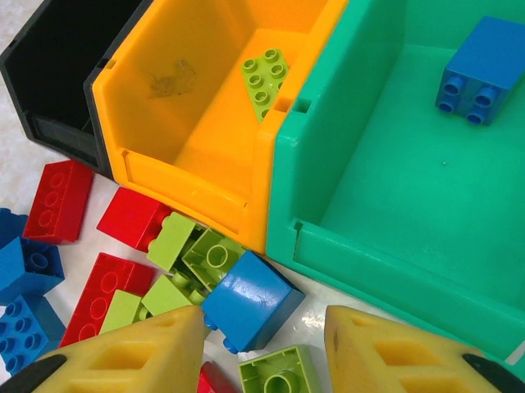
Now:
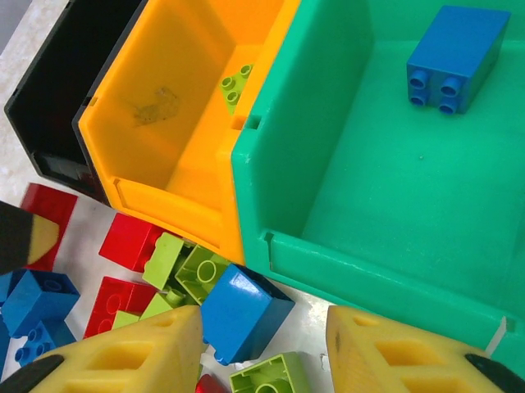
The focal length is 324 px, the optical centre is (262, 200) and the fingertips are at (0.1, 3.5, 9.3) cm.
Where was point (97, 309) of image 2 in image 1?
[90, 286]
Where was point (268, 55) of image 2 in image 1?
[317, 41]
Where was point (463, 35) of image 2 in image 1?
[503, 47]
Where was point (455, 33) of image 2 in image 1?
[496, 45]
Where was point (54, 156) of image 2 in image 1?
[50, 120]
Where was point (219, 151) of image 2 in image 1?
[260, 132]
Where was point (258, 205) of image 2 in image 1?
[294, 192]
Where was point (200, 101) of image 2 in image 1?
[216, 80]
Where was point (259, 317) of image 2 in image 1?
[275, 307]
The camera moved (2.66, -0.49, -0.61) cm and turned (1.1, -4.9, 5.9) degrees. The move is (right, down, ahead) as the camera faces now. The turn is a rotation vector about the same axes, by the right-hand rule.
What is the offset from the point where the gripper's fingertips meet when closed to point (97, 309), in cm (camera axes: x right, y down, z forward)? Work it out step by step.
Same point in image 1: (90, 286)
Lens distortion: small
Without the rotation = (90, 286) rotated by (-1.1, 4.9, -5.9) degrees = (133, 304)
Disparity in x = 133 - 97 = 36 px
Pixels from centre = 133 - 262 = -129 px
Depth = (focal length · move right - pixels from centre · move ahead) / disparity = (324 · 2.66 - (-129) · (-0.61)) / 36 = (861.84 - 78.69) / 36 = 783.15 / 36 = 21.8 cm
Right of the camera ≈ -11.3 cm
Down from the camera ≈ 7.4 cm
Offset = (right, down, depth) - fingertips = (-11.3, 7.4, 21.8) - (0.1, 3.5, 9.3) = (-11.4, 3.9, 12.5) cm
Would the fingertips close on that exact spot? no
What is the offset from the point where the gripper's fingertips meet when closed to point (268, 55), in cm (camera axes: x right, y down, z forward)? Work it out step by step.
Same point in image 1: (317, 41)
Lens distortion: small
Without the rotation = (317, 41) rotated by (-1.1, 4.9, -5.9) degrees = (329, 40)
Disparity in x = 329 - 268 = 61 px
Pixels from centre = 329 - 262 = 67 px
Depth = (focal length · move right - pixels from centre · move ahead) / disparity = (324 · 2.66 - 67 · (-0.61)) / 61 = (861.84 - (-40.87)) / 61 = 902.71 / 61 = 14.8 cm
Right of the camera = (x - centre x) · depth / focal length = (268 - 262) · 14.8 / 324 = 0.3 cm
Down from the camera = (y - centre y) · depth / focal length = (55 - 200) · 14.8 / 324 = -6.6 cm
Offset = (right, down, depth) - fingertips = (0.3, -6.6, 14.8) - (0.1, 3.5, 9.3) = (0.2, -10.1, 5.5) cm
Would the fingertips close on that exact spot? no
